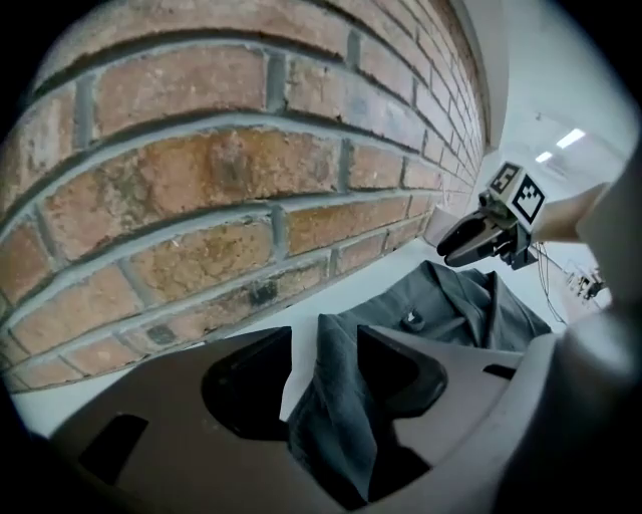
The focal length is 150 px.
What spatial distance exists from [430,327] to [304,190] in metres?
0.208

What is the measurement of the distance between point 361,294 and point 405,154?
0.209 meters

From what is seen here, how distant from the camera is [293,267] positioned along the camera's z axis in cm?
15.4

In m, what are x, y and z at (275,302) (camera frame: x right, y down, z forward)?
(-0.056, 0.055, 0.163)

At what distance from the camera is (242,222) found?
0.101 m

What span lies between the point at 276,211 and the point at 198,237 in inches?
2.37

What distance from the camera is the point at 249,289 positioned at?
5.20 inches

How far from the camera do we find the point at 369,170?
0.151 metres

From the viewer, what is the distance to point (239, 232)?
0.103m

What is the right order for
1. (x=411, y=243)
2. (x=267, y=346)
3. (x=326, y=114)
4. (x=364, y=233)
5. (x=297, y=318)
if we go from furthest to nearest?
(x=411, y=243), (x=364, y=233), (x=297, y=318), (x=326, y=114), (x=267, y=346)

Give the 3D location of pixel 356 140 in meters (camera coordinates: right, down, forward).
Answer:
(0.030, -0.109, 0.121)

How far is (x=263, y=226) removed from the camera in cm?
11.3

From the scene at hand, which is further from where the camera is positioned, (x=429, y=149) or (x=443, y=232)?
(x=443, y=232)

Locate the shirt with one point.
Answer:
[341, 423]

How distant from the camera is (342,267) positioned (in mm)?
212

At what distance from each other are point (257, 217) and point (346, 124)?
0.363 feet

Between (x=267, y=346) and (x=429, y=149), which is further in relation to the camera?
(x=429, y=149)

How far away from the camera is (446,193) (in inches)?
15.81
